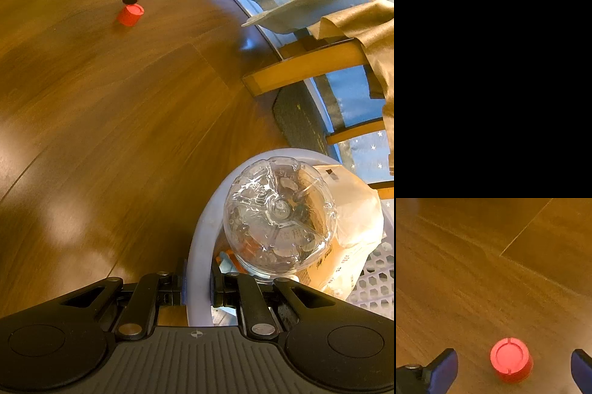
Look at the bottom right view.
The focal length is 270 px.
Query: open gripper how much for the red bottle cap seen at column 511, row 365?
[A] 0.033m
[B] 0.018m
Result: A
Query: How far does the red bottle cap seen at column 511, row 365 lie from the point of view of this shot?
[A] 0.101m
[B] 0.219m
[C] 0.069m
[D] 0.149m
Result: B
